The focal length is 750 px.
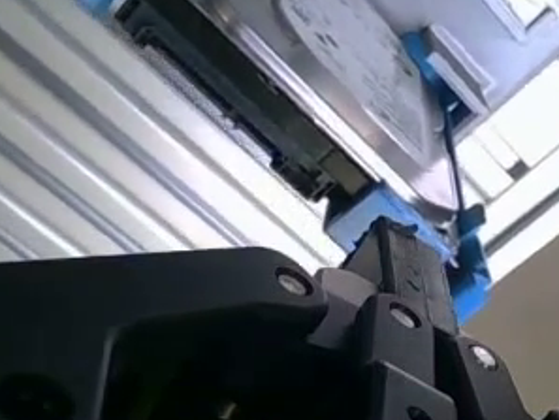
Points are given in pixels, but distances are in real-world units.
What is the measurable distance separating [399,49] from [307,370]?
205 mm

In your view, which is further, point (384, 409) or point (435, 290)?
point (435, 290)

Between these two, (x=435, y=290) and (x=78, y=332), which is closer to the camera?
(x=78, y=332)

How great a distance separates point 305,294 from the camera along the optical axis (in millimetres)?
113

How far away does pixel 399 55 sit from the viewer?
28.6 cm

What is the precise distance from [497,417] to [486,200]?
0.260 metres

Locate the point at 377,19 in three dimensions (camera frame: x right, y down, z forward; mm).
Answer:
(38, -73, 294)

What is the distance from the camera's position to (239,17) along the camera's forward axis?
0.175 m

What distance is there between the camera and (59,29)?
1.113ft

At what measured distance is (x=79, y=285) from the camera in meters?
0.093

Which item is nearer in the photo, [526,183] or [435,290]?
[435,290]

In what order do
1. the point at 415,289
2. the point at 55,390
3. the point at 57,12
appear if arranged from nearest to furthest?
1. the point at 55,390
2. the point at 415,289
3. the point at 57,12

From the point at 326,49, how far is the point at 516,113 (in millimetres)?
155

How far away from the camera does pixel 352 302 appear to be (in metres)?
0.129

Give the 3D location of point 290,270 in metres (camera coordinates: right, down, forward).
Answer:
(0.002, 0.009, 0.117)

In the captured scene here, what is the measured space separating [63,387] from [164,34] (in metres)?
0.112

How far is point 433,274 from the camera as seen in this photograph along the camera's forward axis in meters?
0.151

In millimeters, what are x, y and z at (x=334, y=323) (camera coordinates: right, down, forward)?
(9, 18, 118)

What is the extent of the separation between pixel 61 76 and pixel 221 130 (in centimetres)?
7.3

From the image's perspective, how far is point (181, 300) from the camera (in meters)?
0.098

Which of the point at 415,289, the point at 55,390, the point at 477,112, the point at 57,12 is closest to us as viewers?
the point at 55,390

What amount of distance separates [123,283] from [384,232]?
0.250 feet

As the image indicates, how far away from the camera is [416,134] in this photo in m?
0.221
